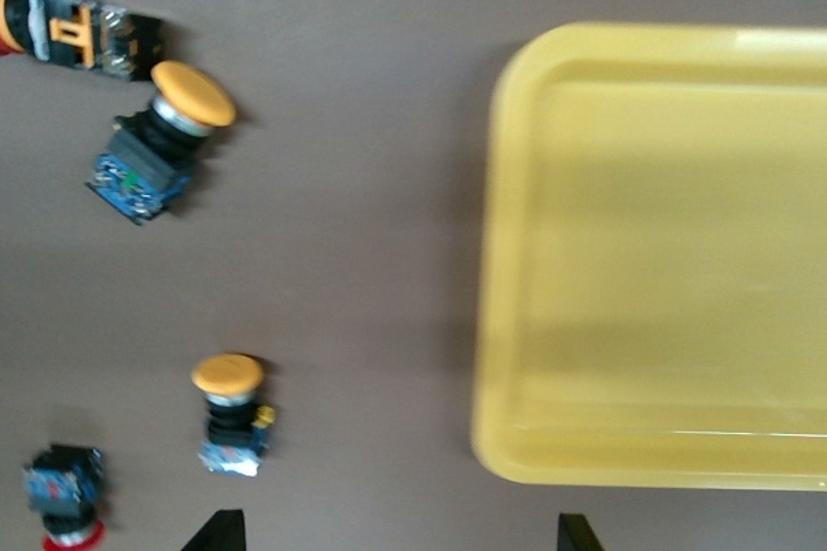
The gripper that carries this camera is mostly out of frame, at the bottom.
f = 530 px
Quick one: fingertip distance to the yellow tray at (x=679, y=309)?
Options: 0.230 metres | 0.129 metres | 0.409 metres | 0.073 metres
0.230 metres
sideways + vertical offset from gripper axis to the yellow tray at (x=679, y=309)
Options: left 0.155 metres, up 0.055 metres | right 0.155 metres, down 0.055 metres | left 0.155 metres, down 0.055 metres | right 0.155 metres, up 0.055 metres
right 0.155 metres, up 0.055 metres
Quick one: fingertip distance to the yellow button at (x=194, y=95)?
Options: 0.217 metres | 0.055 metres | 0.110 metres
0.217 metres
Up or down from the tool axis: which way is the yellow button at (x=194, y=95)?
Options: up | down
up
